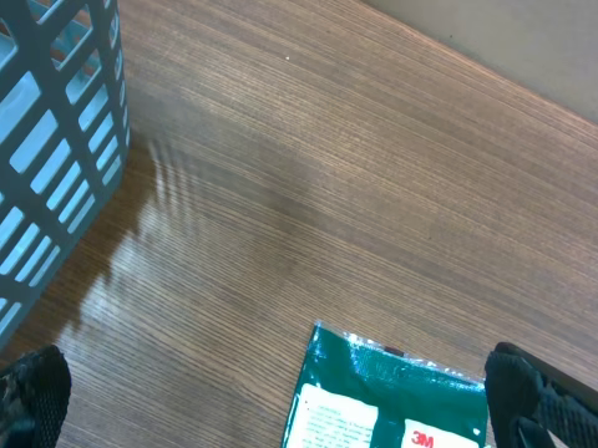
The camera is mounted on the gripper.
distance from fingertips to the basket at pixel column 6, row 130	13.0 centimeters
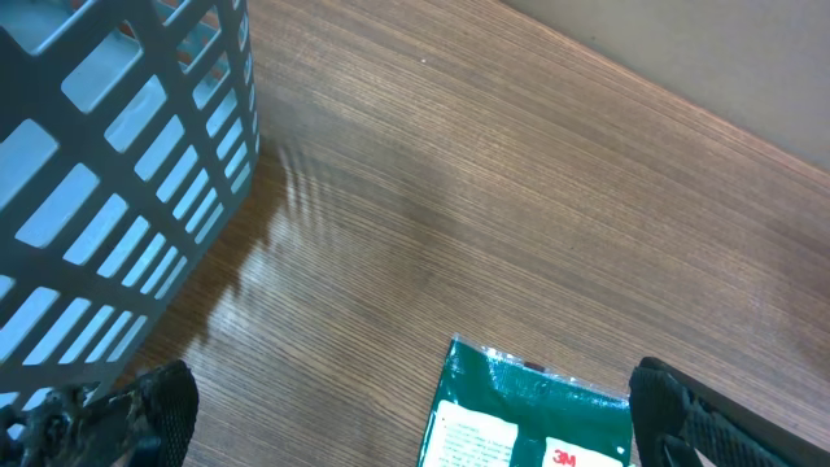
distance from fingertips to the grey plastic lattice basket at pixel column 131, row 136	13.1 centimeters
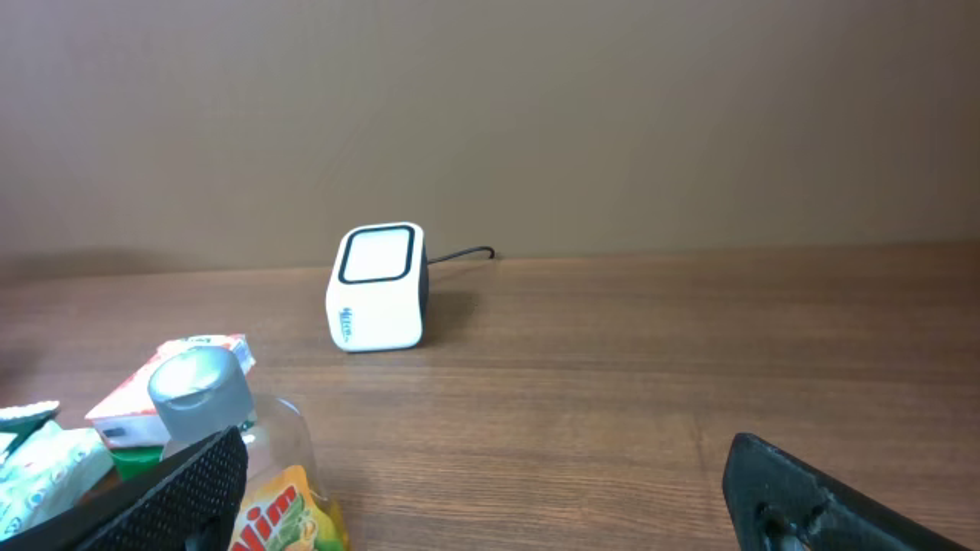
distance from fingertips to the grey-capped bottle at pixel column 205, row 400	12.6 centimeters
